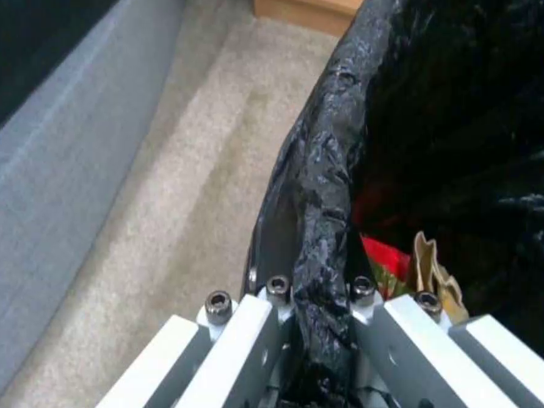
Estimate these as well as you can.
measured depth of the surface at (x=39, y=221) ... 39.7cm
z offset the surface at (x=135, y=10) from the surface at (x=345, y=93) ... 40.1cm
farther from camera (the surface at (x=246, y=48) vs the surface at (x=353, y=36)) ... the surface at (x=246, y=48)
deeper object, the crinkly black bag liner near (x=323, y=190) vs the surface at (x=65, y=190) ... the surface at (x=65, y=190)
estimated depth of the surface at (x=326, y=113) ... 11.8cm
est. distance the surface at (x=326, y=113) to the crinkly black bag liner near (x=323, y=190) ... 2.7cm
